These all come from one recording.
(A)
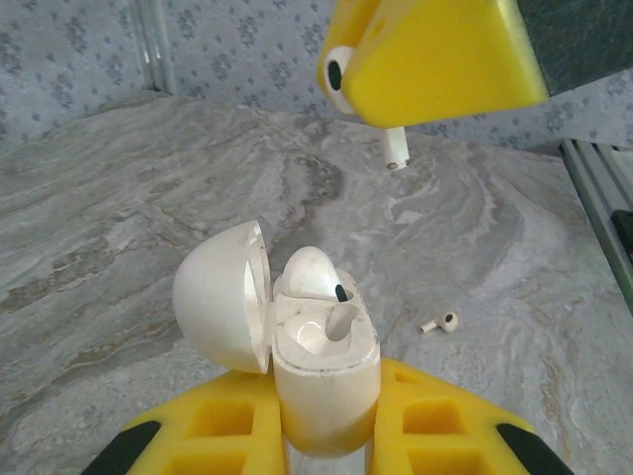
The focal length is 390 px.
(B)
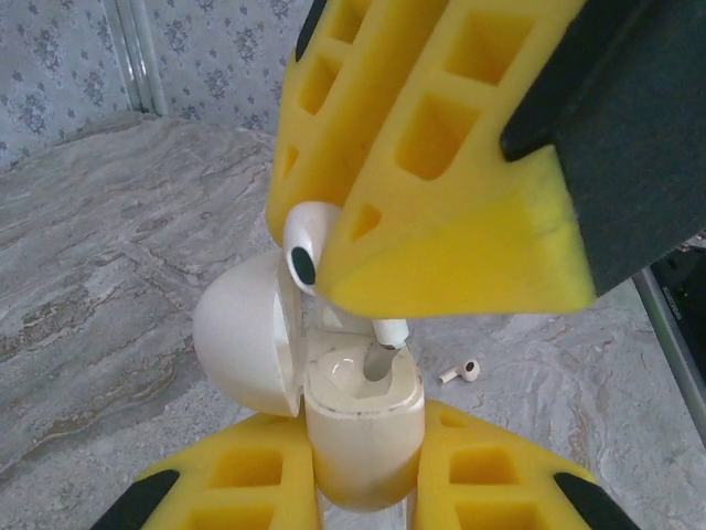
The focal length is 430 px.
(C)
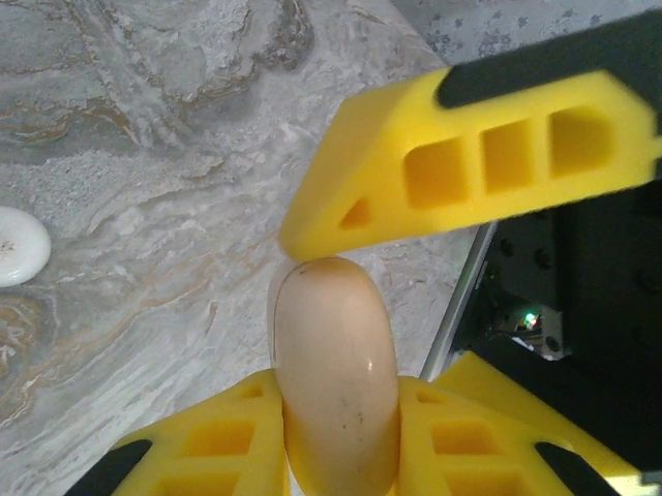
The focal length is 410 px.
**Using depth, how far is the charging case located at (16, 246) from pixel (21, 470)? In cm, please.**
roughly 13.1 centimetres

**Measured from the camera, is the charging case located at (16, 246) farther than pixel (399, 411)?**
yes

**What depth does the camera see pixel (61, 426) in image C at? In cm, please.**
roughly 24.7 centimetres

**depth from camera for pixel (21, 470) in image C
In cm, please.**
roughly 23.2 centimetres

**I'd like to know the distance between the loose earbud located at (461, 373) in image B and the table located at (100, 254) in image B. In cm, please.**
roughly 33.4 centimetres

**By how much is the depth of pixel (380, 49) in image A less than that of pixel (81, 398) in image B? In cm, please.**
21.6 centimetres

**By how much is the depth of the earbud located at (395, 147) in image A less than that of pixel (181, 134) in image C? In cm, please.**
25.3 centimetres

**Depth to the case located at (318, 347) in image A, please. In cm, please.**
roughly 7.2 centimetres

